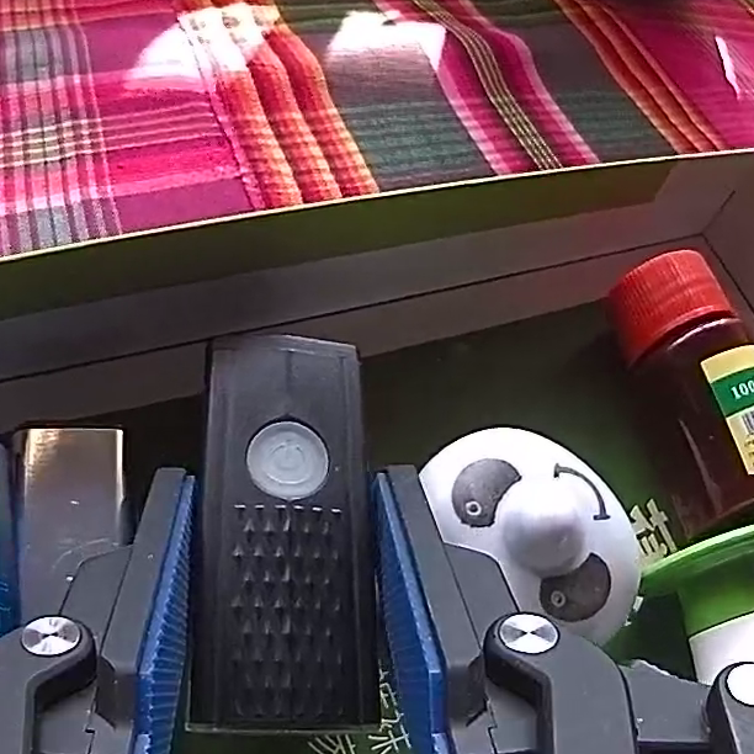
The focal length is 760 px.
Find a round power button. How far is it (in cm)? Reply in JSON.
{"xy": [290, 460], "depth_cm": 11.7}
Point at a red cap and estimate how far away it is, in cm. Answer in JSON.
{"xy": [669, 301], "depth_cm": 14.3}
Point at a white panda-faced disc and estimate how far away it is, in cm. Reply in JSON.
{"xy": [527, 529], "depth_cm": 11.4}
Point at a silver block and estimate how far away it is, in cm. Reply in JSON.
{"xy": [72, 479], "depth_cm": 12.5}
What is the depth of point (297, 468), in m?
0.116
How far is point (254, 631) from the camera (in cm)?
10.1
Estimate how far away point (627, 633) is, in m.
0.127
